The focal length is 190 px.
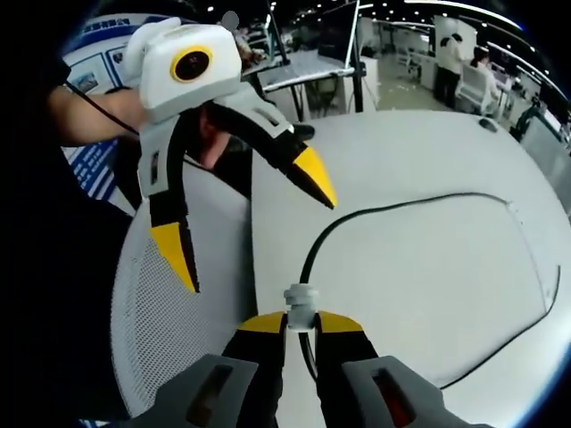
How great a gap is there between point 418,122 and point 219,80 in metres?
0.592

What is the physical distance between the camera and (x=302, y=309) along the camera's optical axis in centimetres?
10.6

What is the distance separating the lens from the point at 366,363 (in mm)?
52

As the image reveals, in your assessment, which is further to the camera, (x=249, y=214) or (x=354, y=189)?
(x=249, y=214)

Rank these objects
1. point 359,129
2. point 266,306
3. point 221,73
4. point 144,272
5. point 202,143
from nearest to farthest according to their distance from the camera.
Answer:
point 221,73, point 202,143, point 144,272, point 266,306, point 359,129

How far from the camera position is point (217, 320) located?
232mm

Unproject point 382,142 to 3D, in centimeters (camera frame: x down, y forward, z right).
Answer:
(-19.5, 39.8, 21.6)

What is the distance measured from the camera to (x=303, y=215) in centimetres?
32.2

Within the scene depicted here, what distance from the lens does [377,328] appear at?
0.650 feet

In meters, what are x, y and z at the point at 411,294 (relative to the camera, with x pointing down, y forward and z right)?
(0.101, 0.210, 0.162)

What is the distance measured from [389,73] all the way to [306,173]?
15.474 feet

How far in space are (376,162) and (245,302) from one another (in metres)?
0.366

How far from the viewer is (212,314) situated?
0.233 meters

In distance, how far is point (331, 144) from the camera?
42.2cm

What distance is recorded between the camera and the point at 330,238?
0.939 feet

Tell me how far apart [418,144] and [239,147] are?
828 millimetres

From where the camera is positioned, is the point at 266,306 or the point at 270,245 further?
the point at 270,245

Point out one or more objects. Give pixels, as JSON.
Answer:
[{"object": "cable gland", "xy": [302, 301]}, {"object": "black cable", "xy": [364, 212]}]
